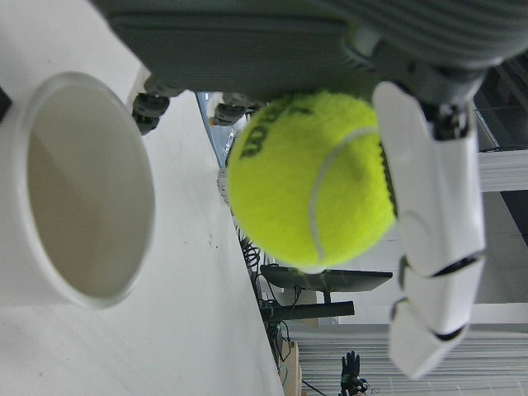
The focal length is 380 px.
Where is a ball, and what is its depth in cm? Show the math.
Position in the image: (308, 193)
Edges: (291, 95), (322, 266)
Size in the image = √((322 - 291)² + (266 - 95)²) = 174 px
Real size ≈ 5.1 cm
Distance from the camera = focal length · real size / size in the image = 380 · 5.1 / 174 = 11.1 cm
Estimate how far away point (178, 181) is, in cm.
48.6
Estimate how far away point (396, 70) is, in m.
0.071
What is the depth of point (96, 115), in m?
0.178
